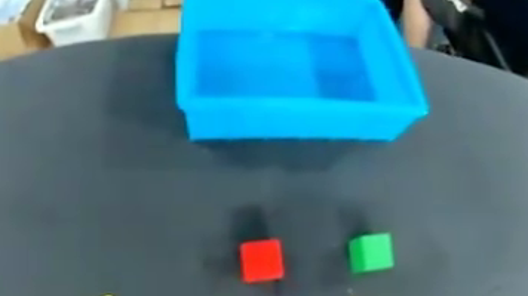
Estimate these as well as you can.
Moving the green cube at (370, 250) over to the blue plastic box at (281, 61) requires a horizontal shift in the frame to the left.
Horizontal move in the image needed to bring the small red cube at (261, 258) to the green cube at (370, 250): right.
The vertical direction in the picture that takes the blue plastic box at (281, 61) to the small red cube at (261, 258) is down.
